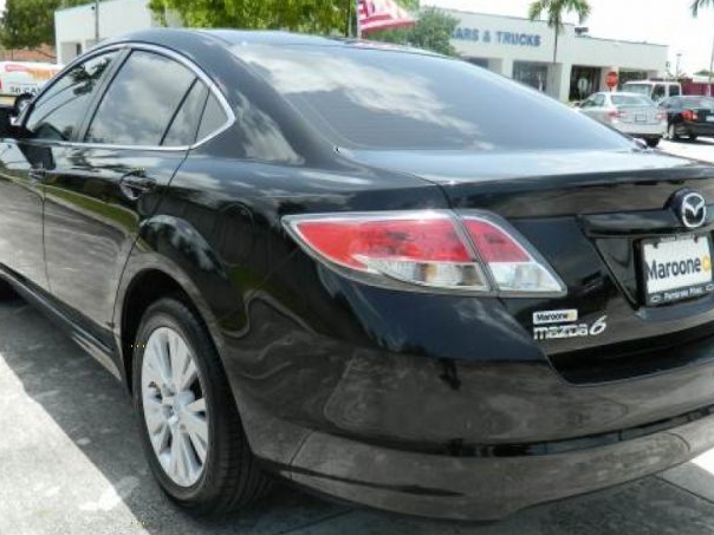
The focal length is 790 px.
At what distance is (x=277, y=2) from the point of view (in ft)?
78.5

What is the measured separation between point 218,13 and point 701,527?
22823 mm

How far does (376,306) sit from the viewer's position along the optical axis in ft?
6.11

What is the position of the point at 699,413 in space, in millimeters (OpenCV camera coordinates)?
(945, 405, 2172)

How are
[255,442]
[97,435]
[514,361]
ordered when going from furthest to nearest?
[97,435]
[255,442]
[514,361]

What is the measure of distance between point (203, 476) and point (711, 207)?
1.71m

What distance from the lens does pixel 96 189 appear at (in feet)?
9.92

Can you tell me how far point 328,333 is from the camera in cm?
193

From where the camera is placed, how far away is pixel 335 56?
2.92 meters

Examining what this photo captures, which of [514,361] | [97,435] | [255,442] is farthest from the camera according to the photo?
[97,435]

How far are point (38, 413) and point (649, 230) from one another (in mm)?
2626

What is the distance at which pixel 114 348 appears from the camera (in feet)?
9.85

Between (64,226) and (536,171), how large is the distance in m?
2.12

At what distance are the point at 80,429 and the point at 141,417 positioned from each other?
618 mm

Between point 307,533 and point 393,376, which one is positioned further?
point 307,533

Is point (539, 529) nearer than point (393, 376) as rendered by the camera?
No

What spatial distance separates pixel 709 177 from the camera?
2.30 meters

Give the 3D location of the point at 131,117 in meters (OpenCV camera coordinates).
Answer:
(-0.87, -0.58, 3.09)

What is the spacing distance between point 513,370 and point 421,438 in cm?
27

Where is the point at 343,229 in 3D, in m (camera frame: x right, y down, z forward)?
(-0.03, -0.09, 1.94)

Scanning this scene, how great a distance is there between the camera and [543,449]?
74.3 inches

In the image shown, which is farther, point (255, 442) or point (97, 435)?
point (97, 435)

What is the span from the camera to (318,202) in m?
2.02
